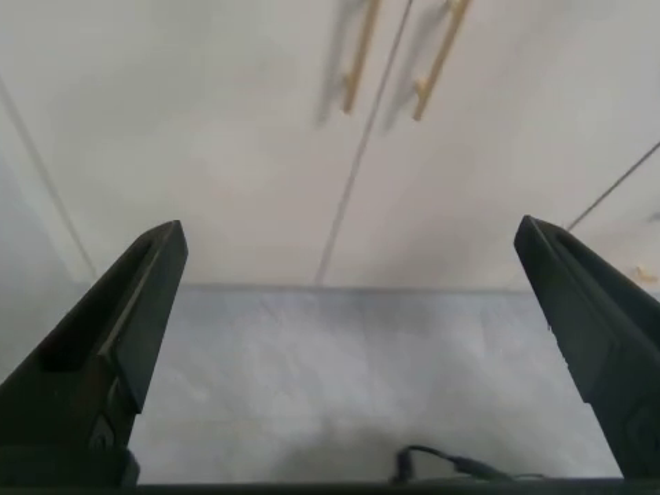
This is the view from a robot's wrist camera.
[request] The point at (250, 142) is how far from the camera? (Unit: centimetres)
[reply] approx. 54.2 centimeters
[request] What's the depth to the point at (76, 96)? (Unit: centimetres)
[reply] approx. 45.9 centimeters
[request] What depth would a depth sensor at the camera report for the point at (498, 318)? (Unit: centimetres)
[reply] approx. 104.4 centimeters
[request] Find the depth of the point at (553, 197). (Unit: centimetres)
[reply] approx. 71.0 centimeters
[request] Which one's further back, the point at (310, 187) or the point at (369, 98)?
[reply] the point at (310, 187)
